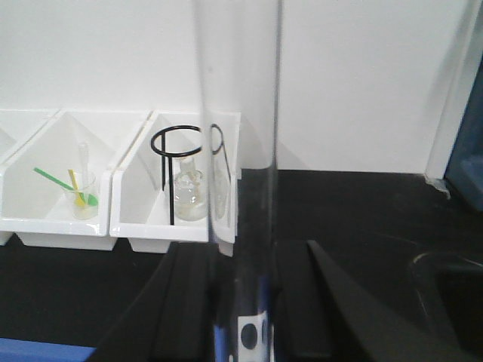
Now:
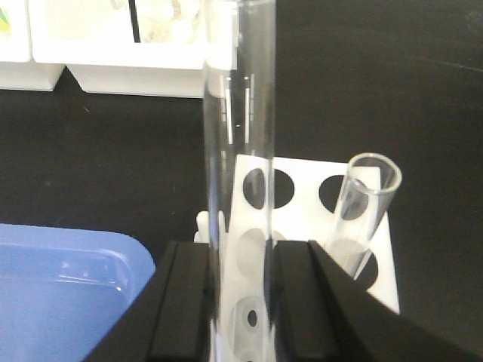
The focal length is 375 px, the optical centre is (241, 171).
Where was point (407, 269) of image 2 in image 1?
out of view
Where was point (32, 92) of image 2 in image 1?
[97, 251]
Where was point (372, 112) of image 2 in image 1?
hidden
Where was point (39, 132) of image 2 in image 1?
[102, 281]
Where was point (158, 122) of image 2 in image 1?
hidden
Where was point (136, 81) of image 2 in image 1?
hidden
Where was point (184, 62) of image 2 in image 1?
[203, 238]
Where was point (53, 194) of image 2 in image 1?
[112, 327]
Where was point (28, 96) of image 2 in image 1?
[95, 254]
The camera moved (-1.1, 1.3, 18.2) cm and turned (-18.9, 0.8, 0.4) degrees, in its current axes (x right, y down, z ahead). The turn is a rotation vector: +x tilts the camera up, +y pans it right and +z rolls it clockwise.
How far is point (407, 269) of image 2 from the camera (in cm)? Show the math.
Match in image 1: out of view, so can't triangulate
Depth ≈ 25.6 cm
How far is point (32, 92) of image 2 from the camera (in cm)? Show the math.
Match in image 1: (97, 251)
Lens distortion: small
With the camera's turn undone = (97, 251) rotated by (18.9, -0.8, -0.4) degrees = (93, 127)
Disparity in x = 93 - 32 = 61 px
Pixels from centre = 93 - 241 = -148 px
Depth = (focal length * move right - pixels from centre * move ahead) / disparity = (375 * (-1.1) - (-148) * 18.2) / 61 = (-412.5 - (-2693.6)) / 61 = 2281.1 / 61 = 37.4 cm
